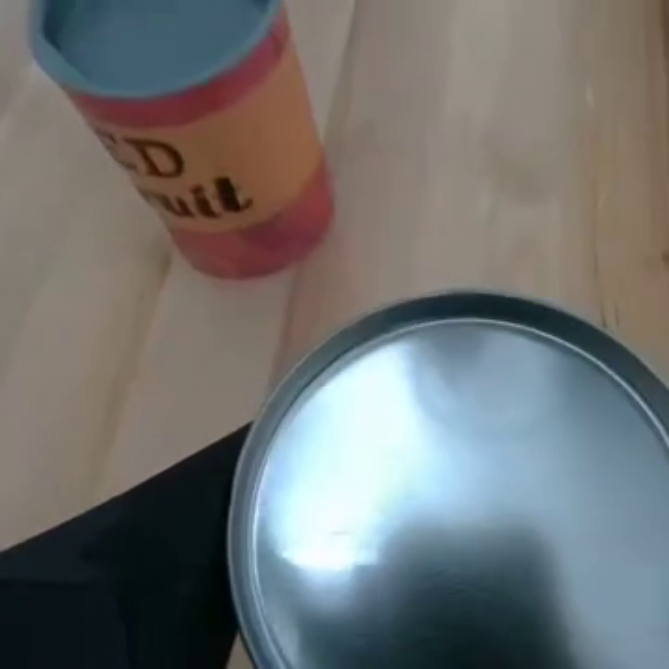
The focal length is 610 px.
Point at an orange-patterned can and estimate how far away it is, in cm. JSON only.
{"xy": [179, 75], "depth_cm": 14.3}
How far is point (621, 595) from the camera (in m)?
0.079
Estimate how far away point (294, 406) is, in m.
0.086
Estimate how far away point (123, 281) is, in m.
0.216
